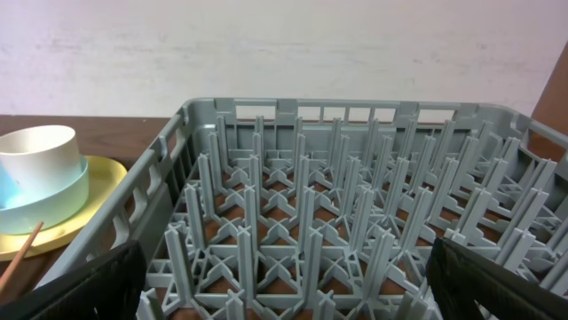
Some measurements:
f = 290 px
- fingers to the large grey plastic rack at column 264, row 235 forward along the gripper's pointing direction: 18 cm
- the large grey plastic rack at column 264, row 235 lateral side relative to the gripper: left
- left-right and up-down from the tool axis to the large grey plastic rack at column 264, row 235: left by 2 cm, down by 14 cm
